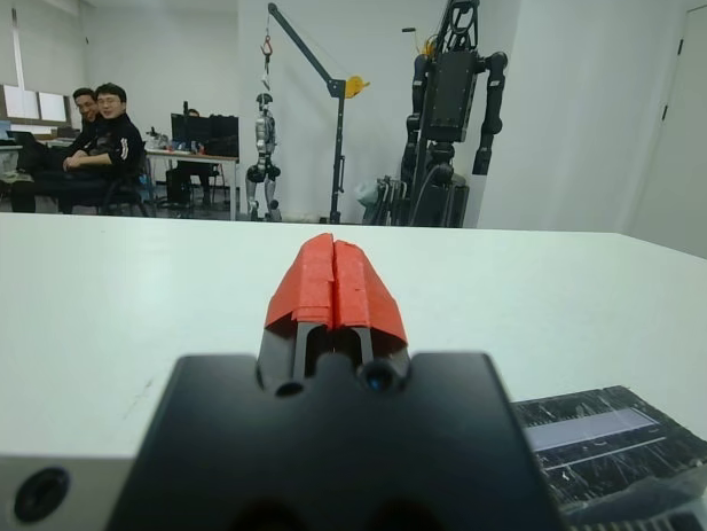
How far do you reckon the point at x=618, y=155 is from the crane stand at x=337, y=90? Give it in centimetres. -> approximately 230.3 centimetres
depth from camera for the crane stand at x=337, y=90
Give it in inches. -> approximately 121.9 inches
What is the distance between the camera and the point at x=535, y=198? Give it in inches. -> approximately 112.8 inches
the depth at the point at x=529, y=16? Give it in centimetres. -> approximately 253.1 centimetres
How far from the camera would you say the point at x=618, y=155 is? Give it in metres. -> approximately 2.767 metres
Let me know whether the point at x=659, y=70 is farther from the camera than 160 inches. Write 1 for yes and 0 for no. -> 0
